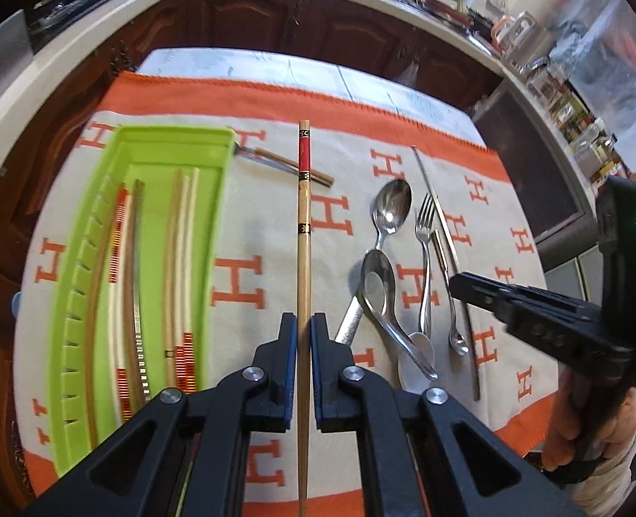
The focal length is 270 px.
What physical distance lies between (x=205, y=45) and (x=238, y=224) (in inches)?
31.34

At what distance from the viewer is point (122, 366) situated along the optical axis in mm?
150

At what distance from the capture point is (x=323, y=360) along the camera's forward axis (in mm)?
87

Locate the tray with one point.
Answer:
(214, 217)

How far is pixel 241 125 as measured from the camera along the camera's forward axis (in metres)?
0.272

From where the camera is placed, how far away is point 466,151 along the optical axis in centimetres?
40.6

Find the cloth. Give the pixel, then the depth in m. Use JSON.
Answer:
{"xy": [241, 217], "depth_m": 0.232}

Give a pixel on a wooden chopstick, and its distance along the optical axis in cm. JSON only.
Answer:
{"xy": [304, 251], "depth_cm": 13.2}

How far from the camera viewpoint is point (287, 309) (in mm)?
214

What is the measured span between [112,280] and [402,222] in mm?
280

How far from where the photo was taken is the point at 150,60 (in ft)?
0.943

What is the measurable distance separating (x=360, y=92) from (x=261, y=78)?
0.535ft

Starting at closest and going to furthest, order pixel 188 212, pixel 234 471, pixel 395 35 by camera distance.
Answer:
pixel 234 471, pixel 188 212, pixel 395 35

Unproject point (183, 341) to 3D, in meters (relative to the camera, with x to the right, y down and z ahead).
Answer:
(-0.098, 0.062, 0.175)

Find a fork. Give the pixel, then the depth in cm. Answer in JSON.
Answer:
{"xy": [423, 235], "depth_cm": 28.8}

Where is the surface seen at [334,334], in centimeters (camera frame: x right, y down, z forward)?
(1.4, 6.3, 21.8)

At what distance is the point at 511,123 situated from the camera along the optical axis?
2.242 feet

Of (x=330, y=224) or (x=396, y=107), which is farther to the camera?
(x=396, y=107)

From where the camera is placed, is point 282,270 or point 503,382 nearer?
point 282,270

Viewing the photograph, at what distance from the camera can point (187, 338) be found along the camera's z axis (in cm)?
17.7

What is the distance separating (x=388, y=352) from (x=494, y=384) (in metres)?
0.165

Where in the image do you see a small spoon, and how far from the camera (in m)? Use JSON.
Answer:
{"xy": [458, 344], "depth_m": 0.242}
